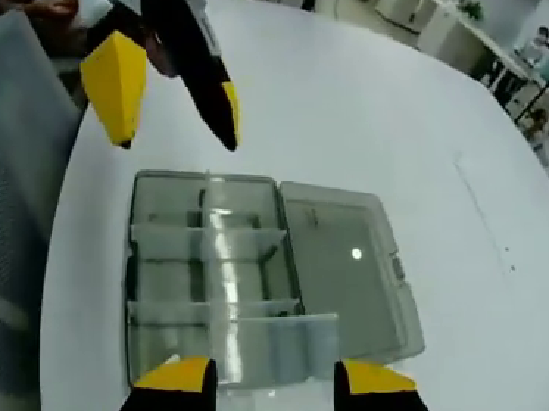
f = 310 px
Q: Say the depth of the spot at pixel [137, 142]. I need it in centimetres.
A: 30.0 centimetres.
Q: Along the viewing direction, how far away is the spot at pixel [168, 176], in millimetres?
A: 234 millimetres.
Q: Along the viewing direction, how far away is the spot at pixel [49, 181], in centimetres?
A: 25.4 centimetres.
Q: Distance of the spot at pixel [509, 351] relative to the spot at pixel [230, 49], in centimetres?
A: 61.1 centimetres.
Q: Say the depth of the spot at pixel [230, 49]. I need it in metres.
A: 0.461 metres.
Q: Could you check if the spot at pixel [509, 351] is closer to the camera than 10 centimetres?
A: No.
